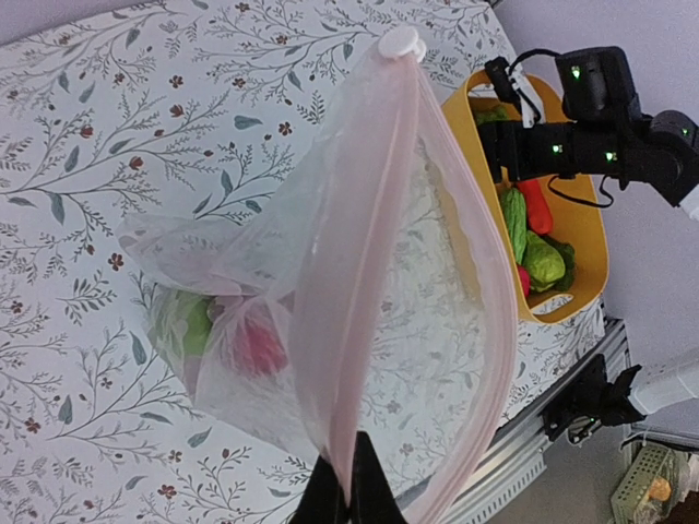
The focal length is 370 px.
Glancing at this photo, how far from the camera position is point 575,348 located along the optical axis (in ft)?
1.825

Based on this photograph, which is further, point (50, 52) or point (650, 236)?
point (650, 236)

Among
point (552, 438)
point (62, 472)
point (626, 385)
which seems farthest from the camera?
point (552, 438)

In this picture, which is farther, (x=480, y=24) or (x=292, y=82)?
(x=480, y=24)

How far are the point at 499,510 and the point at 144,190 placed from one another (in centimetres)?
66.4

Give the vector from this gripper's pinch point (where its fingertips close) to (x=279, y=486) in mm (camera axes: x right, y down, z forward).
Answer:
(-75, 203, 263)

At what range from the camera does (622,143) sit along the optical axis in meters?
0.262

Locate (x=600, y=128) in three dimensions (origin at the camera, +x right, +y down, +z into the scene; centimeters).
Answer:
(23.9, -12.1, 28.0)

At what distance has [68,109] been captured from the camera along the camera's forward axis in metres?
0.315

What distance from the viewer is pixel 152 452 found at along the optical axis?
1.030ft

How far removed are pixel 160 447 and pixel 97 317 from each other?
0.147 metres

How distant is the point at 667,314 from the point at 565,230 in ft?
1.120

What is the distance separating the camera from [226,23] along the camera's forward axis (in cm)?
39.3

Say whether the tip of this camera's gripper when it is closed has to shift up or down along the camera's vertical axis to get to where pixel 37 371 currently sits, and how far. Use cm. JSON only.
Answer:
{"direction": "down", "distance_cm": 6.6}

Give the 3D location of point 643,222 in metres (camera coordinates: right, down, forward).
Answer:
(0.542, -0.064, 0.528)

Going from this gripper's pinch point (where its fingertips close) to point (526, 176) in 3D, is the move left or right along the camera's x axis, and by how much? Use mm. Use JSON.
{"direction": "right", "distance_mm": 192}

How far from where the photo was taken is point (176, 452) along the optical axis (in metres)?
0.323

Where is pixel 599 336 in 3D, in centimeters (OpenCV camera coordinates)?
(48.4, 15.2, 59.0)

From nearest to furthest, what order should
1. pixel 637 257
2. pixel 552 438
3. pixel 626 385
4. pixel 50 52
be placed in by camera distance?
pixel 50 52
pixel 626 385
pixel 552 438
pixel 637 257

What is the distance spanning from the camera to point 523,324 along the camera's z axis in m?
0.510

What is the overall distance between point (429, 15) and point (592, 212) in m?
0.404

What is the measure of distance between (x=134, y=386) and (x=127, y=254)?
13.4 cm

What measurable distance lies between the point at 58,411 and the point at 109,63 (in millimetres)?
389

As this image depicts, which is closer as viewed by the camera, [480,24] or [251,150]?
[251,150]

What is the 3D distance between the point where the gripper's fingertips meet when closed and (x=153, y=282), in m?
0.312

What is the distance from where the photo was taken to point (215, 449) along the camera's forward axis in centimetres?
33.9

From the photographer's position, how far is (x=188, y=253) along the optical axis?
13.27 inches
